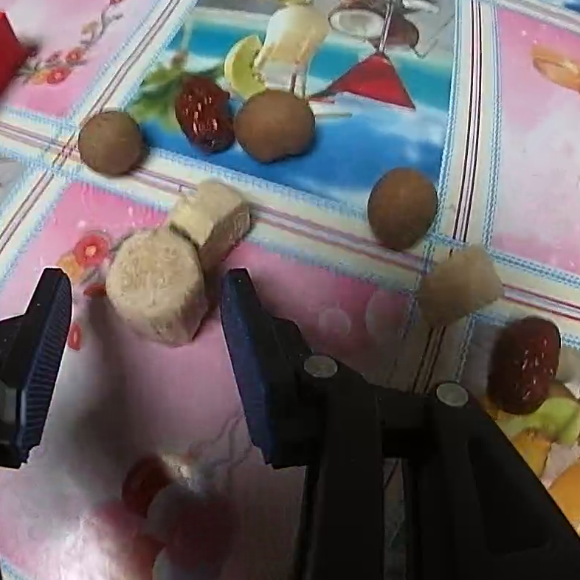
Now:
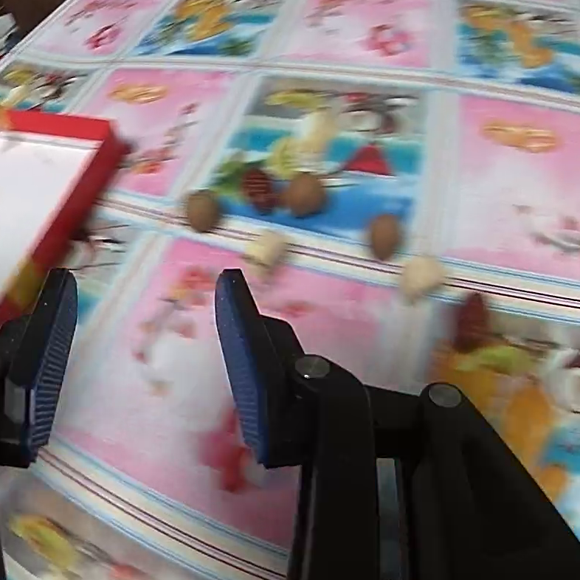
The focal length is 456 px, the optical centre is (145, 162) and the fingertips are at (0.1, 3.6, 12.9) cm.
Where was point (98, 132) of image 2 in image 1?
out of view
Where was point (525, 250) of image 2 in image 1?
out of view
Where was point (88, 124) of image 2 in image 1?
out of view
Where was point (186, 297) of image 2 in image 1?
[79, 276]
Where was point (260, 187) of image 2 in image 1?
[205, 110]
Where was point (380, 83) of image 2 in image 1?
out of view
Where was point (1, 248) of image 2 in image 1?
out of view
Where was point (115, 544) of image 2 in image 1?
out of view
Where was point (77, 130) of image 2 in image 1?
out of view
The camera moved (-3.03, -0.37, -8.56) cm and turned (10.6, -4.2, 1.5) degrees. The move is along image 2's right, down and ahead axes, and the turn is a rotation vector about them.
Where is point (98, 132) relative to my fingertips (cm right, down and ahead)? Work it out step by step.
Match in image 1: out of view, so can't triangulate
Estimated depth: about 30.9 cm
Right of the camera = (x - centre x) * depth / focal length = (98 - 145) * 30.9 / 456 = -3.2 cm
Down from the camera = (y - centre y) * depth / focal length = (132 - 162) * 30.9 / 456 = -2.0 cm
Offset = (right, down, depth) - fingertips = (-3.2, -2.0, 30.9) - (0.1, 3.6, 12.9) = (-3.3, -5.6, 18.0) cm
Between the fingers? no
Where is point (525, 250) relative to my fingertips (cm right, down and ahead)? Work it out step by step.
Match in image 1: out of view, so can't triangulate
Estimated depth: about 16.0 cm
Right of the camera: about 18.4 cm
Down from the camera: about 4.3 cm
Offset = (right, down, depth) - fingertips = (18.4, 4.3, 16.0) - (0.1, 3.6, 12.9) = (18.3, 0.7, 3.1) cm
Between the fingers? no
